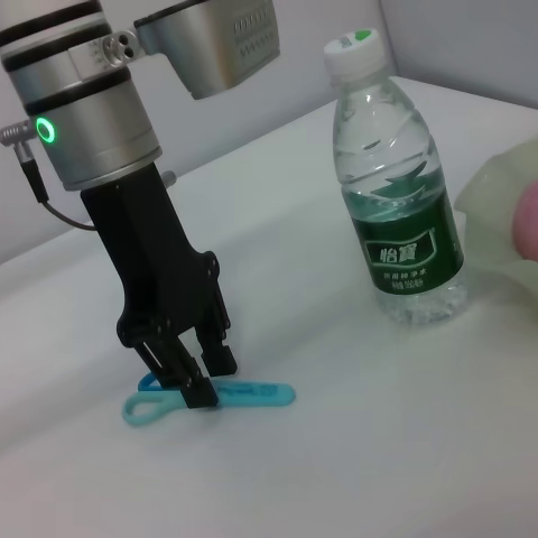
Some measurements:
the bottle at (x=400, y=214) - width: 5.8 centimetres.
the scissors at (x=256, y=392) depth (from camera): 41.9 centimetres.
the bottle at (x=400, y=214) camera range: 37.6 centimetres.
